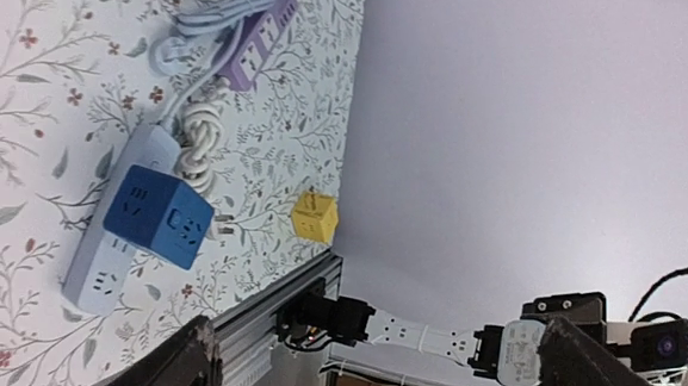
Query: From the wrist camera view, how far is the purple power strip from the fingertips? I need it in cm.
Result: About 42.3 cm.
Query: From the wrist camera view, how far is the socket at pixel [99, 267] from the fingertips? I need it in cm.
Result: About 28.5 cm.
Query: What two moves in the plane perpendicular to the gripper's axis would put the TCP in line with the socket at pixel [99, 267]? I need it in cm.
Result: Left: 22.4 cm / down: 11.9 cm.
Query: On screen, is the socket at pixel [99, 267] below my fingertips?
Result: No.
